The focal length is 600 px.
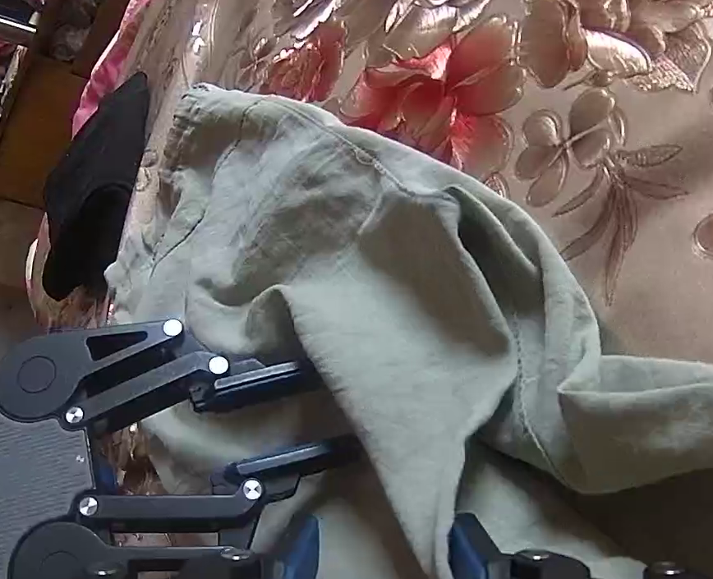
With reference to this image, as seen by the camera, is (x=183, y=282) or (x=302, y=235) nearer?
(x=302, y=235)

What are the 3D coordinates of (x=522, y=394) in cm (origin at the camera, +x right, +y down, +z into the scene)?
(4.5, 2.8, 15.9)

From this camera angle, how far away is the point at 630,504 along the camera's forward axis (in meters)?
0.137

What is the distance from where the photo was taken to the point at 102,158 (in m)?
0.599

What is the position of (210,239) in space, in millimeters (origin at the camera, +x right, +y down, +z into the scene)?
(-78, -28, 324)

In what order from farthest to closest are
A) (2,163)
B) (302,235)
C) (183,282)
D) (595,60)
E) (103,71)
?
(2,163), (103,71), (183,282), (302,235), (595,60)

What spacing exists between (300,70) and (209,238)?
0.125 meters

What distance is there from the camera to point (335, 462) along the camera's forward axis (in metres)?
0.218

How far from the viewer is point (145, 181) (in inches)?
19.92

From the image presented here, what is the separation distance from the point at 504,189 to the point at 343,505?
0.428 ft

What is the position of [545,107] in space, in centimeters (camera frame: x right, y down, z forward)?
(6.9, -6.9, 21.5)

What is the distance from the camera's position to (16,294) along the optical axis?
1.853m

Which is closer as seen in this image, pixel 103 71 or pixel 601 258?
pixel 601 258

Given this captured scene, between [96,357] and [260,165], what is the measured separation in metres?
0.134

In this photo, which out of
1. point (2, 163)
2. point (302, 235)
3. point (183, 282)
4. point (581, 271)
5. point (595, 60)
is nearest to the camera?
point (581, 271)

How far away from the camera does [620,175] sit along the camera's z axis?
18.3 centimetres

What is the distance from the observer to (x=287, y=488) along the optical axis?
21.8 centimetres

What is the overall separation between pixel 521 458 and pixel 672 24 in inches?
6.19

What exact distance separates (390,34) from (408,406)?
0.219 meters

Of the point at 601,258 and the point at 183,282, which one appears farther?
the point at 183,282

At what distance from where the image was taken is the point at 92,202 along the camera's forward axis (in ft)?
1.870

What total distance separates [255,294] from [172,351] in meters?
0.052

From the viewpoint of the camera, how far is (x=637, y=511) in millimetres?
135
